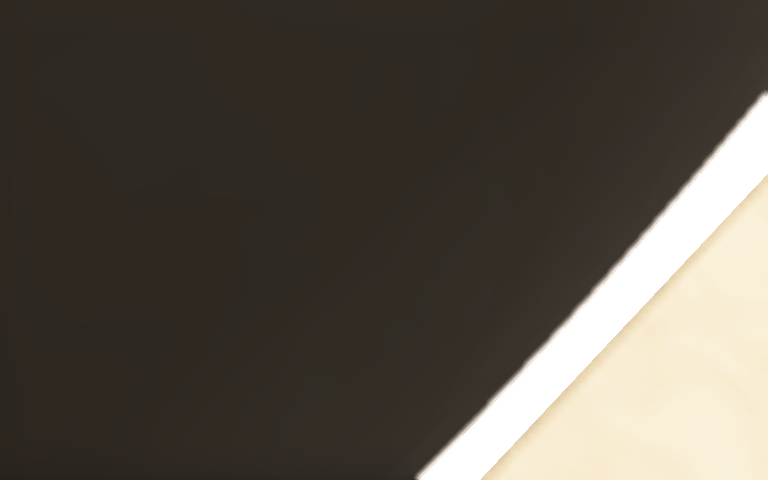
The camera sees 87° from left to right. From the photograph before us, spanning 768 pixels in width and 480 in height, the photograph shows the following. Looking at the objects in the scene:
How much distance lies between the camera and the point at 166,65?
93 mm

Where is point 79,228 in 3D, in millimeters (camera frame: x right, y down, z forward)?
(-77, -3, 103)

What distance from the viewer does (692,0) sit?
274 millimetres

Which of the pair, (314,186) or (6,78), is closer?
(6,78)

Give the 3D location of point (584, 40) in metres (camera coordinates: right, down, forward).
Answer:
(0.105, -0.104, 0.212)

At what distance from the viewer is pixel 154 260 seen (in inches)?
4.83

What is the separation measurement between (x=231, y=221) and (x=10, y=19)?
0.071 metres

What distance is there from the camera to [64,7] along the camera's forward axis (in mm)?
76

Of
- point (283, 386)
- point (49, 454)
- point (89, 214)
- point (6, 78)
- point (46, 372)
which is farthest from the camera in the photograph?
point (283, 386)

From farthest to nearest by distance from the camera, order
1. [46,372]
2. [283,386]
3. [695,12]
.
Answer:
[695,12]
[283,386]
[46,372]

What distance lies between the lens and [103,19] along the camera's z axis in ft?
0.265

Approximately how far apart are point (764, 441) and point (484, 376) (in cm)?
131.2

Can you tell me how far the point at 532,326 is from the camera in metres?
0.709

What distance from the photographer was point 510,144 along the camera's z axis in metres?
0.229

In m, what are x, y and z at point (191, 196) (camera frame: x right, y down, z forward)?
(-0.056, -0.013, 0.118)

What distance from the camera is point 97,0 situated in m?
0.078

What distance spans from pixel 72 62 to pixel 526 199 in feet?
0.906

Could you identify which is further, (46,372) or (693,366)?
(693,366)

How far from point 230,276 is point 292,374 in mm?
101

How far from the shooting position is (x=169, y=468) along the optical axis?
0.203m

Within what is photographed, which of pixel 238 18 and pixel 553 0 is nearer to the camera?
pixel 238 18

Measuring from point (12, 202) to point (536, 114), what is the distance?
226 mm

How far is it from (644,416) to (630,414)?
0.044 m
